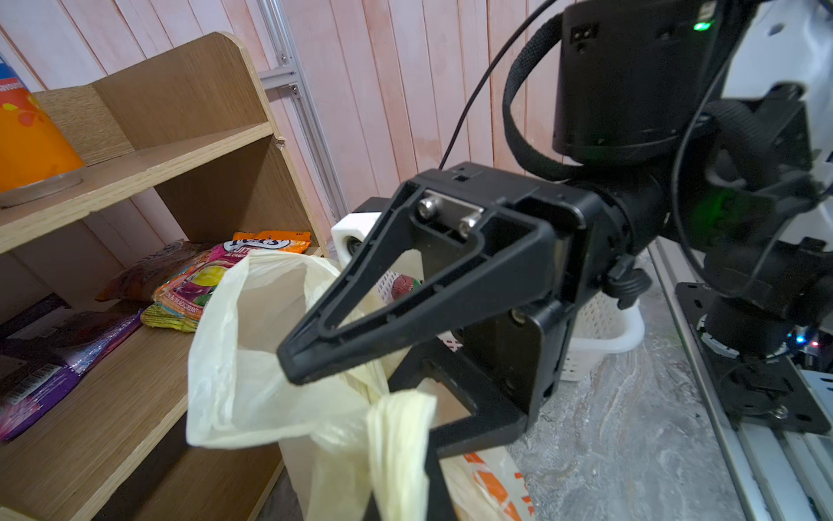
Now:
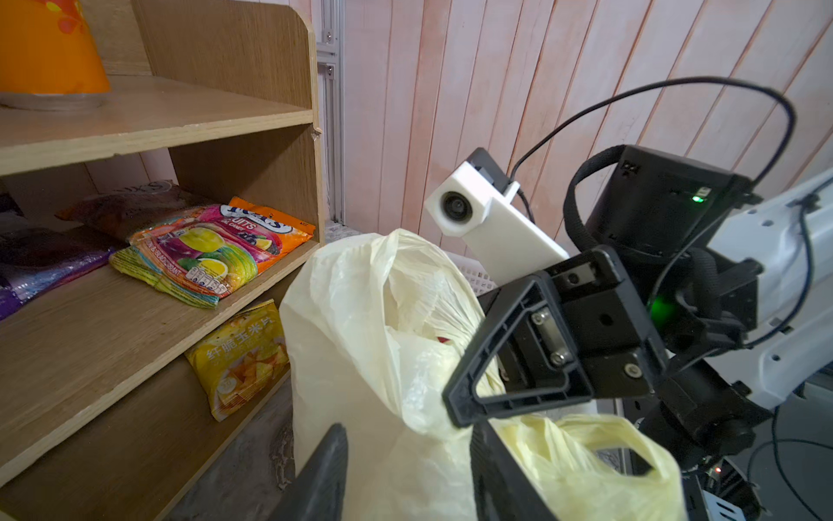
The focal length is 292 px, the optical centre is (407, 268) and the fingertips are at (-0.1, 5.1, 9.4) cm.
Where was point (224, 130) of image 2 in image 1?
[186, 164]
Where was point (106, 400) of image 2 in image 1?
[156, 434]
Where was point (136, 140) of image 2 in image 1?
[105, 194]
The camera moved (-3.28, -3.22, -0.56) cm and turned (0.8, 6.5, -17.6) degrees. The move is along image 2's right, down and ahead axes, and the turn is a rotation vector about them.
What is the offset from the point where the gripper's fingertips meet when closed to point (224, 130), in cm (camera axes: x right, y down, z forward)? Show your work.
In image 1: (186, 164)
Lens distortion: small
Corrected for the turn = (186, 164) rotated by (-0.8, -6.5, 17.6) degrees = (178, 87)
Shift in x = 178 - 224 = -46 px
Pixels from centre = 178 - 407 = -229 px
Depth = (focal length * move right - pixels from centre * move ahead) / shift = (292 * (-3.28) - (-229) * (-0.56)) / (-46) = (-957.76 - 128.24) / (-46) = -1086 / (-46) = 23.6 cm
Right of the camera ~ -14.7 cm
Down from the camera ~ -10.5 cm
From the fingertips = (right, down, depth) - fingertips = (-14.7, -10.5, 23.6) - (-0.1, 5.1, 9.4) = (-14.6, -15.6, 14.2) cm
Between the fingers? no
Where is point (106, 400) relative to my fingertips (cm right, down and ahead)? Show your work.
In image 1: (156, 434)
Lens distortion: small, but non-square pixels can throw off triangulation
Estimated depth ~ 20.3 cm
Right of the camera ~ -21.1 cm
Down from the camera ~ 8.6 cm
From the fingertips = (right, down, depth) - fingertips = (-21.1, 8.6, 20.3) - (-0.1, 5.1, 9.4) = (-21.0, 3.5, 10.9) cm
Between the fingers? no
